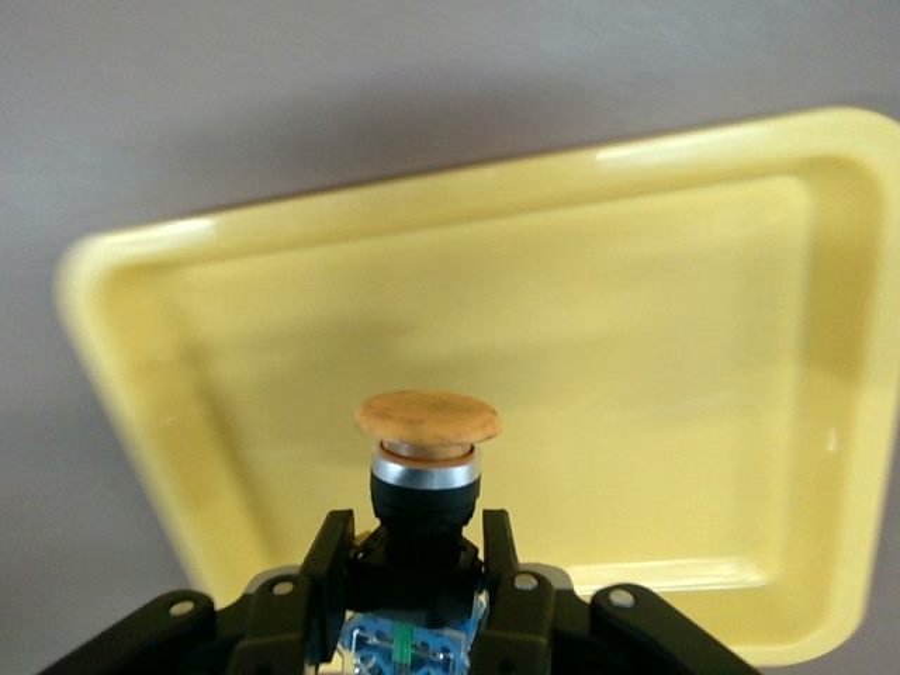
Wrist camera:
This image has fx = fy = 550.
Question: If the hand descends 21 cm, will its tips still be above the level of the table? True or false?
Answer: False.

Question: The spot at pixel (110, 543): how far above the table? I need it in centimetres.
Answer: It's 0.0 cm up.

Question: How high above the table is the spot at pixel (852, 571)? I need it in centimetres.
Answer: Its height is 2.6 cm.

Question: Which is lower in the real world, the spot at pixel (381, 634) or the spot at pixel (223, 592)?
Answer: The spot at pixel (223, 592) is lower.

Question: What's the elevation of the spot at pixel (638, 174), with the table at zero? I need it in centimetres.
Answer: It's 1.8 cm up.

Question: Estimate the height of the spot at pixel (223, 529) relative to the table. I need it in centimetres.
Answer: Its height is 1.7 cm.

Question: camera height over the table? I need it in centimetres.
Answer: The camera is at 22.7 cm.

